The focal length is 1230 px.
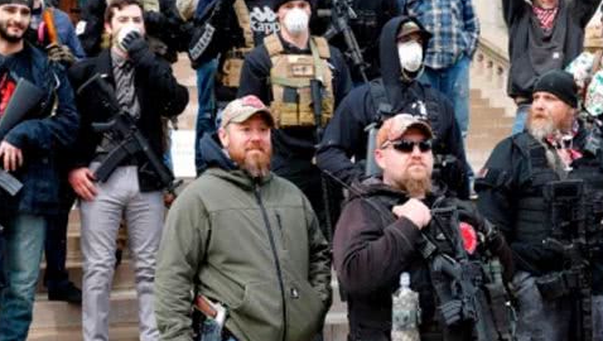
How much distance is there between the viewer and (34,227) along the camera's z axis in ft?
22.0

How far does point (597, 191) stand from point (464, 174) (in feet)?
2.41

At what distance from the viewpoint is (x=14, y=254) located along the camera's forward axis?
21.8ft

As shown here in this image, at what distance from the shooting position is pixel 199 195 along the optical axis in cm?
533

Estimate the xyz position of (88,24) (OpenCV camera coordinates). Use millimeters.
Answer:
(-1332, -914, 7755)

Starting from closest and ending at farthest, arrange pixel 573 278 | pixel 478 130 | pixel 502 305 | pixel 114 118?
pixel 502 305
pixel 573 278
pixel 114 118
pixel 478 130

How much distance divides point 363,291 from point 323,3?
388 cm

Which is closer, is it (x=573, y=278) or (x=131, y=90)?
(x=573, y=278)

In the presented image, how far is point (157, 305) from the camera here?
5172mm

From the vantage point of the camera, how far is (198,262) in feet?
17.4

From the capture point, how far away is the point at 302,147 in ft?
23.4

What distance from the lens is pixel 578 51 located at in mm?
8606

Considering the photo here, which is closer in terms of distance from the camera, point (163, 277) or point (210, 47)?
point (163, 277)

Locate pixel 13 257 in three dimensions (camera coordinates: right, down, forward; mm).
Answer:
(-1539, 461, 6658)

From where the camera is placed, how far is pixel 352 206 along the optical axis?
5180 mm

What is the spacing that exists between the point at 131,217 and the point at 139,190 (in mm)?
166

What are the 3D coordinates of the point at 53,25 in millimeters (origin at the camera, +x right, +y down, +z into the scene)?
(-1519, -886, 7591)

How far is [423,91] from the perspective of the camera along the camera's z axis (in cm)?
678

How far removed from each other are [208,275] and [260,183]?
0.47m

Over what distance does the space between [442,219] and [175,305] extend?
1162 millimetres

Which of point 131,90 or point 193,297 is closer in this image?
point 193,297

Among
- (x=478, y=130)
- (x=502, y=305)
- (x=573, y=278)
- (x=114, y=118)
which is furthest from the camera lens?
(x=478, y=130)

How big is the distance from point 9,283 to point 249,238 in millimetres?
1933
